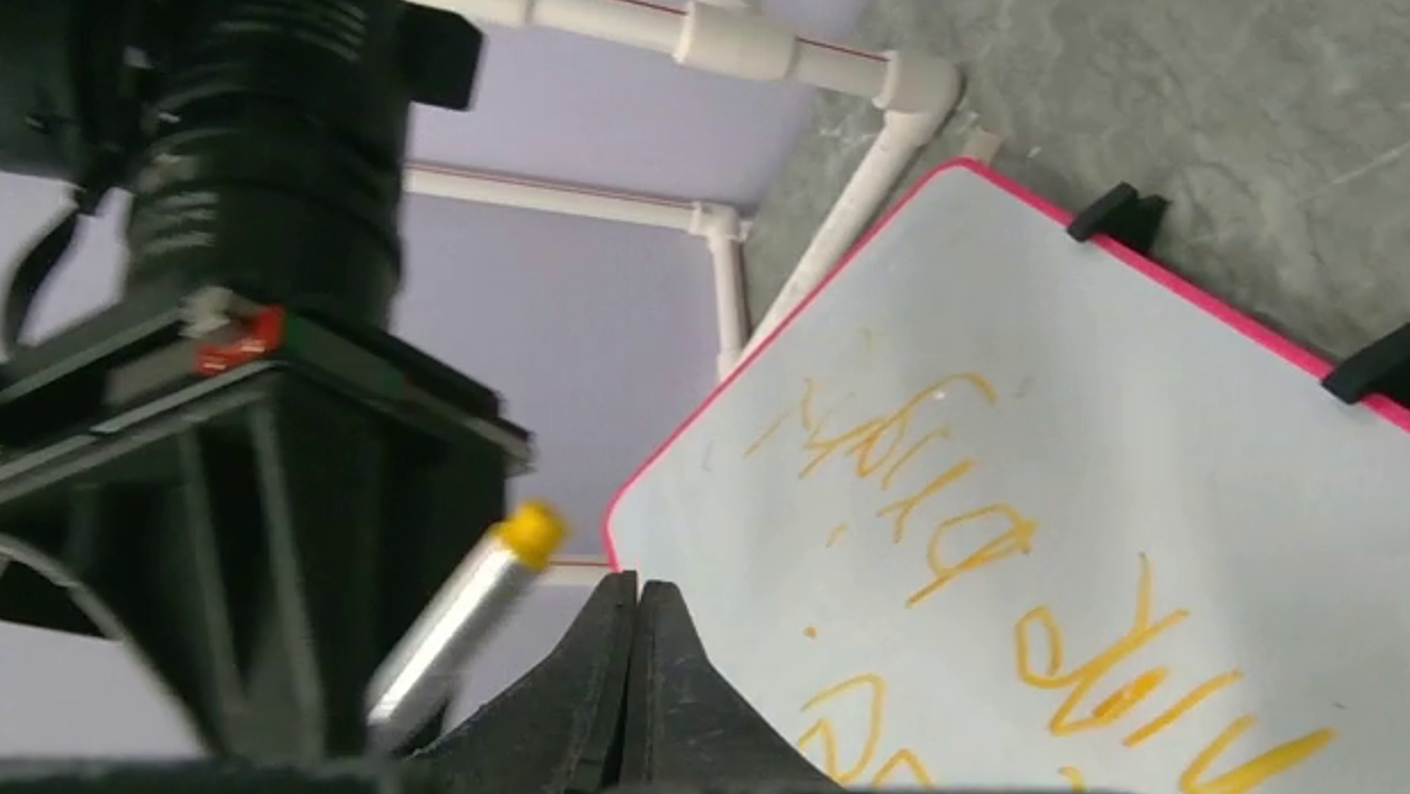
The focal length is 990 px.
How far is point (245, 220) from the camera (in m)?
0.195
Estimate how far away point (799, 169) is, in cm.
84.1
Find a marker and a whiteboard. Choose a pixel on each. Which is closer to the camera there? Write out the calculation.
Marker: at (416, 681), depth ≈ 15.8 cm
Whiteboard: at (1062, 560), depth ≈ 35.6 cm
Comparison: 15.8 < 35.6
Closer to the camera: marker
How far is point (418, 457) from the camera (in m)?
0.186
